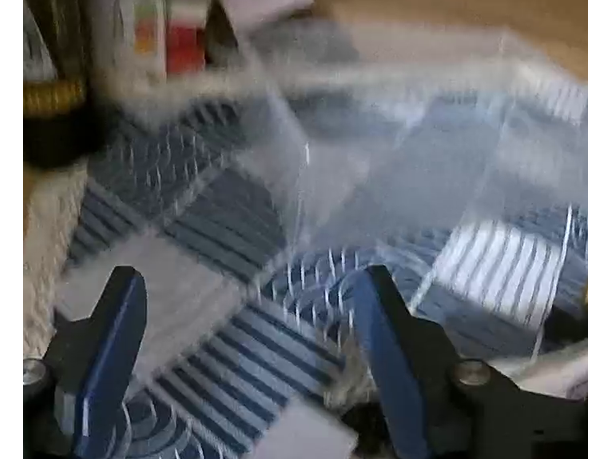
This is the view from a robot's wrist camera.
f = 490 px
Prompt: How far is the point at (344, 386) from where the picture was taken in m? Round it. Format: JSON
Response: {"result_m": 0.21}

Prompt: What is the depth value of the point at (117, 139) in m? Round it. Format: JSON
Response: {"result_m": 0.33}

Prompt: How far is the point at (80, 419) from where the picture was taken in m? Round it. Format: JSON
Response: {"result_m": 0.07}

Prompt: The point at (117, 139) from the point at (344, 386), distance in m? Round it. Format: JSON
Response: {"result_m": 0.23}

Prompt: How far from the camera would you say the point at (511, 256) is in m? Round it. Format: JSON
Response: {"result_m": 0.29}

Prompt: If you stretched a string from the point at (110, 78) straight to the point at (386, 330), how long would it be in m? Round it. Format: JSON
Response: {"result_m": 0.30}

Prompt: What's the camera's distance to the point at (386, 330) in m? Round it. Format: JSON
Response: {"result_m": 0.10}

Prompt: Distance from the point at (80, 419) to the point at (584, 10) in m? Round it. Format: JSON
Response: {"result_m": 0.62}

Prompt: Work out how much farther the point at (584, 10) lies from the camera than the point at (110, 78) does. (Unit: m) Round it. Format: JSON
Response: {"result_m": 0.15}

